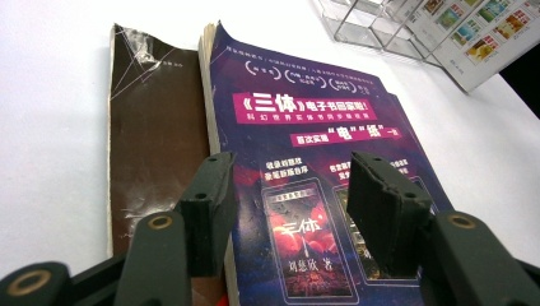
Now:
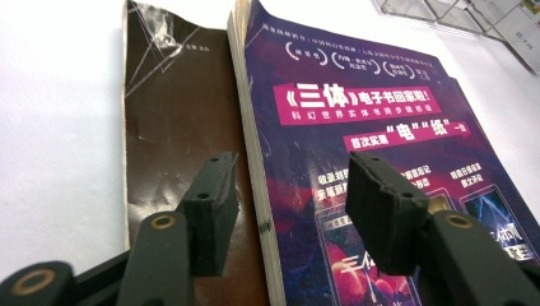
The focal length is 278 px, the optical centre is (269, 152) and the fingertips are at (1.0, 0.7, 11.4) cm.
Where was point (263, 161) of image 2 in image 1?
[220, 148]
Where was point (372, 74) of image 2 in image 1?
[319, 88]
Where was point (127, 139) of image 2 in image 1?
[112, 131]
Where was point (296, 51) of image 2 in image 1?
[254, 68]
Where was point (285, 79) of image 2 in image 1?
[243, 89]
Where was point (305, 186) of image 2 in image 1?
[254, 169]
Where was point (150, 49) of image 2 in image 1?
[133, 63]
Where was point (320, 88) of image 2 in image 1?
[273, 97]
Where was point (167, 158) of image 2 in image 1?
[144, 147]
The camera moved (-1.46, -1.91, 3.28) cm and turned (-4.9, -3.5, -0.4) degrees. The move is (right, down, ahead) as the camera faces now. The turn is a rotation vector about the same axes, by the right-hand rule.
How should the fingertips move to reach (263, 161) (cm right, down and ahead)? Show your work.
Match in image 1: (220, 148)
Lens distortion: small
Corrected for the turn = (220, 148) rotated by (4.9, 3.5, 0.4) degrees = (237, 124)
Shift in y = 124 - 161 = -37 px
Pixels from centre = 124 - 152 = -28 px
Depth = (focal length · move down - pixels from centre · move ahead) / shift = (278 · (-1.91) - (-28) · 3.28) / (-37) = (-530.98 - (-91.84)) / (-37) = -439.14 / (-37) = 11.9 cm
Right of the camera = (x - centre x) · depth / focal length = (263 - 269) · 11.9 / 278 = -0.3 cm
Down from the camera = (y - centre y) · depth / focal length = (161 - 152) · 11.9 / 278 = 0.4 cm
From the fingertips = (right, down, depth) - fingertips = (-0.3, 0.4, 11.9) - (1.0, 0.7, 11.4) = (-1.3, -0.3, 0.5) cm
Between the fingers? maybe
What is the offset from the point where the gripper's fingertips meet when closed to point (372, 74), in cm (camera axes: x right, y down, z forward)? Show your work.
Match in image 1: (319, 88)
Lens distortion: small
Corrected for the turn = (319, 88) rotated by (4.9, 3.5, 0.4) degrees = (339, 62)
Shift in x = 339 - 372 = -33 px
Pixels from centre = 339 - 269 = 70 px
Depth = (focal length · move right - pixels from centre · move ahead) / shift = (278 · (-1.46) - 70 · 3.28) / (-33) = (-405.88 - 229.6) / (-33) = -635.48 / (-33) = 19.3 cm
Right of the camera = (x - centre x) · depth / focal length = (372 - 269) · 19.3 / 278 = 7.2 cm
Down from the camera = (y - centre y) · depth / focal length = (74 - 152) · 19.3 / 278 = -5.4 cm
From the fingertips = (right, down, depth) - fingertips = (7.2, -5.4, 19.3) - (1.0, 0.7, 11.4) = (6.2, -6.1, 7.9) cm
Between the fingers? no
